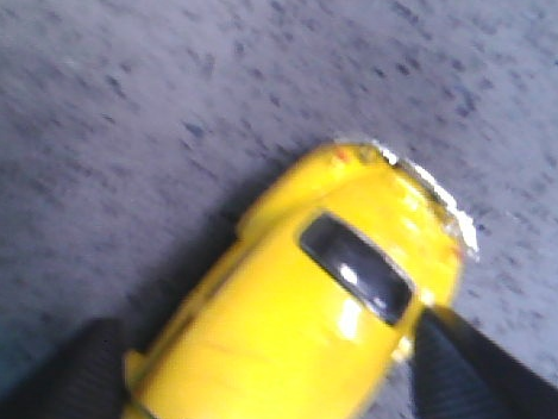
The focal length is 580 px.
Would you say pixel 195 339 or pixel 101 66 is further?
pixel 101 66

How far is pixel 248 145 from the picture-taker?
158 mm

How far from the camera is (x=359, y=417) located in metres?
0.163

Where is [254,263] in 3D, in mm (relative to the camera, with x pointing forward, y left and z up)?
(118, 5, -11)

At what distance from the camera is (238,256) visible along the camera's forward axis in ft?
0.416

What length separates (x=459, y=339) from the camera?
99 mm

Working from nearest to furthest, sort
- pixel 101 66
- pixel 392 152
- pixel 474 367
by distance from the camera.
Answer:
pixel 474 367
pixel 392 152
pixel 101 66

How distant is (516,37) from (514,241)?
0.171 ft

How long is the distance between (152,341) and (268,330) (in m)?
0.067

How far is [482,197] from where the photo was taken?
0.500ft

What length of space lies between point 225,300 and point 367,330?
0.028 m

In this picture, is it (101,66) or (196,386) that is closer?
(196,386)

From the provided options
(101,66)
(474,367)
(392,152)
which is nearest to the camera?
(474,367)

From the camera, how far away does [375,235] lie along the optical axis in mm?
119

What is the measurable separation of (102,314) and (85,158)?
4.5cm

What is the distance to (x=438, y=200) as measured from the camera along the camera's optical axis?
0.425ft

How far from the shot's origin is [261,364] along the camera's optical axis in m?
0.109

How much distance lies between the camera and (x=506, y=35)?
148mm

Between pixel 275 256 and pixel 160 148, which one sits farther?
pixel 160 148

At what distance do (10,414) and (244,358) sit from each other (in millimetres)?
42

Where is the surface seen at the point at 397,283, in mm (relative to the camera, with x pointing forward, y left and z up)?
(118, -24, -15)

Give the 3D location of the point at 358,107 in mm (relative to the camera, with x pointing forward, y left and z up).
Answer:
(154, -21, 27)

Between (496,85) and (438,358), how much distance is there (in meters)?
0.079
